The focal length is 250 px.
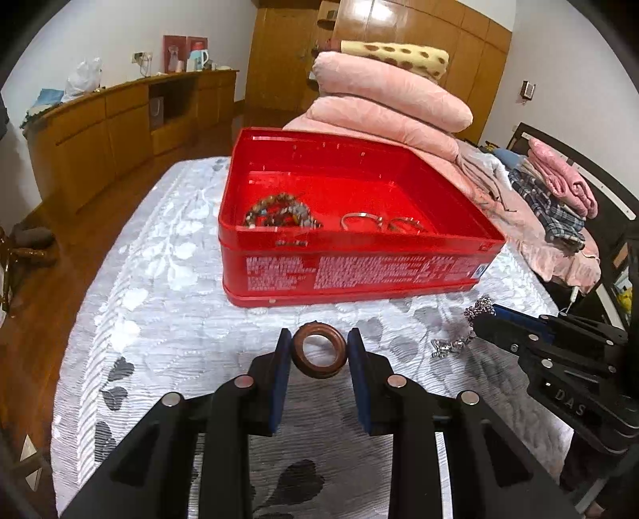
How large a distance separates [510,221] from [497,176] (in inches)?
12.53

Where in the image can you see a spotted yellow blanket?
[399,53]

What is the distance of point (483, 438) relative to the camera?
4.6 centimetres

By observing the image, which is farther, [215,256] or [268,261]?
[215,256]

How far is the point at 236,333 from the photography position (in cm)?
15.0

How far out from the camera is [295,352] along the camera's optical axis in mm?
115

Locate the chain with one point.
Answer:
[451,345]

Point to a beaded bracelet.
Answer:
(279,213)

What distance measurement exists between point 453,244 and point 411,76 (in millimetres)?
895

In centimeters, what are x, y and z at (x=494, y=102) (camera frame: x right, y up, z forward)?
(236.1, 229.5, 206.6)

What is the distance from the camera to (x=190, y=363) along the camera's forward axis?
128 millimetres

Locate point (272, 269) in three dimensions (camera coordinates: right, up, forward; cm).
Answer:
(-2.8, 0.2, 14.4)

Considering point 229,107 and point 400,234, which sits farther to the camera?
point 229,107

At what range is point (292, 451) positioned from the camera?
105 millimetres

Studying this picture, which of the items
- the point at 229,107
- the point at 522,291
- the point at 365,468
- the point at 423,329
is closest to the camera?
the point at 365,468

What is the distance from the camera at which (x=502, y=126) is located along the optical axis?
1988 millimetres

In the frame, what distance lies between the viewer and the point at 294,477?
0.095 m

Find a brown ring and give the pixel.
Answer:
[319, 353]

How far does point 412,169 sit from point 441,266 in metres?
0.212

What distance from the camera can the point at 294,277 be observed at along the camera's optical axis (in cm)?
15.3

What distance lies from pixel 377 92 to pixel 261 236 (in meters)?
0.881
